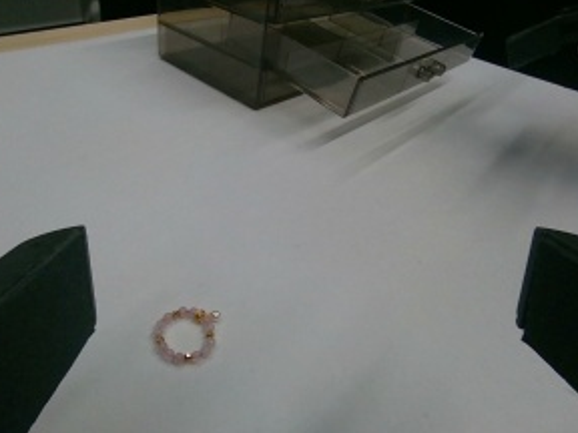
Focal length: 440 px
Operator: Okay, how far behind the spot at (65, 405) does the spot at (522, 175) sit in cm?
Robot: 19.1
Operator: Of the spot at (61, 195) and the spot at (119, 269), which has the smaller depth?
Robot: spot at (119, 269)
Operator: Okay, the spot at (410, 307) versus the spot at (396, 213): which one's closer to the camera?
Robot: spot at (410, 307)
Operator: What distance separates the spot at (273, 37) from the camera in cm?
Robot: 32.9
